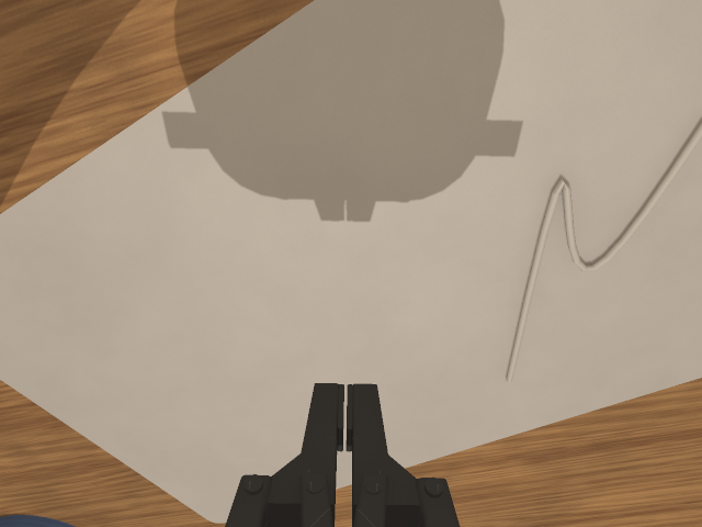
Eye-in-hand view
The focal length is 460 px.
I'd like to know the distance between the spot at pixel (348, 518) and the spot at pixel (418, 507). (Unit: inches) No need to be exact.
10

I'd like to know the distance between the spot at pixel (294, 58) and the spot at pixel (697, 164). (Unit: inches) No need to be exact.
6

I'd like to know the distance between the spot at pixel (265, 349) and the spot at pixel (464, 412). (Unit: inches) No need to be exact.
5

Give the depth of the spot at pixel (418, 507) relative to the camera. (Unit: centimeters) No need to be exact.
11

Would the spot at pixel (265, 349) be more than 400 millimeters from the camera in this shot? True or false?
False

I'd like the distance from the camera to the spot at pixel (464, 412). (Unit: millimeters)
271

